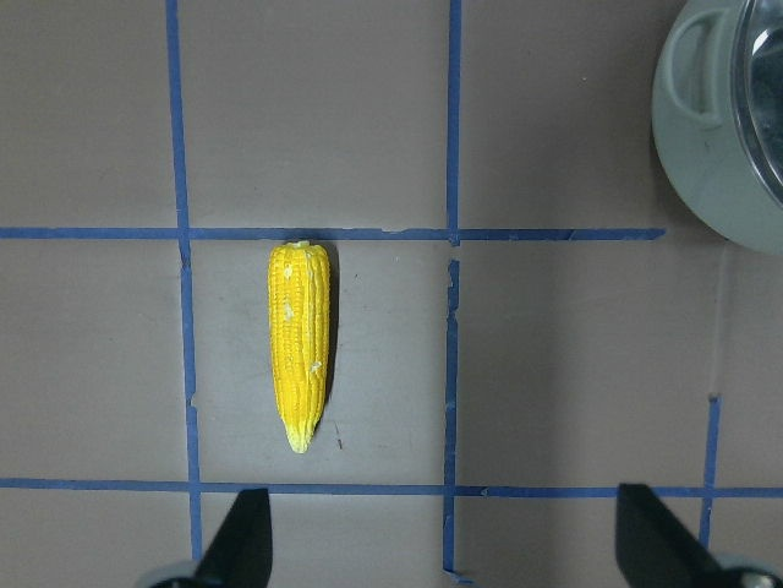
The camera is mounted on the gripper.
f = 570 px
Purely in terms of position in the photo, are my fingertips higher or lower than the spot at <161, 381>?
lower
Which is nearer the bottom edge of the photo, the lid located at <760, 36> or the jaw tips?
the jaw tips
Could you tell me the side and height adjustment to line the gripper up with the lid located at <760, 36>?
22.4 centimeters right; 20.2 centimeters up
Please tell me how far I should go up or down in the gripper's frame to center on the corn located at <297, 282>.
3.5 centimeters up
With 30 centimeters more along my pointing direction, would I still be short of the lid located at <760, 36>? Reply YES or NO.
NO
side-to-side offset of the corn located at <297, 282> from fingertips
9.3 centimeters left
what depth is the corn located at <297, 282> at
about 45.6 centimeters
